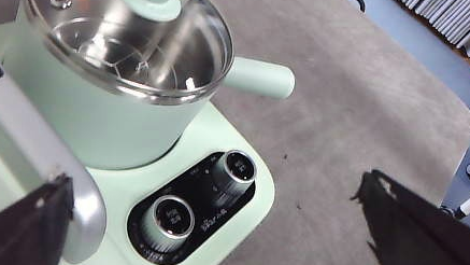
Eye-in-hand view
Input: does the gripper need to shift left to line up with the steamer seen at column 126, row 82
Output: Yes
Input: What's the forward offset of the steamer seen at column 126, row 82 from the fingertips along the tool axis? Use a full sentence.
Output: The axial distance from the jaws to the steamer seen at column 126, row 82 is 17.8cm.
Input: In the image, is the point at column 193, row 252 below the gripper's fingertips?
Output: Yes.
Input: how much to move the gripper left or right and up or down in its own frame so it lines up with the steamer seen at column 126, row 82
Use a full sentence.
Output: The sideways and vertical offset from the gripper's axis to the steamer seen at column 126, row 82 is 5.9cm left and 4.3cm down.
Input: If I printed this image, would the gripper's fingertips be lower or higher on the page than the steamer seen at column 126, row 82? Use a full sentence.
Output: In the image, the gripper's fingertips appear lower than the steamer seen at column 126, row 82.
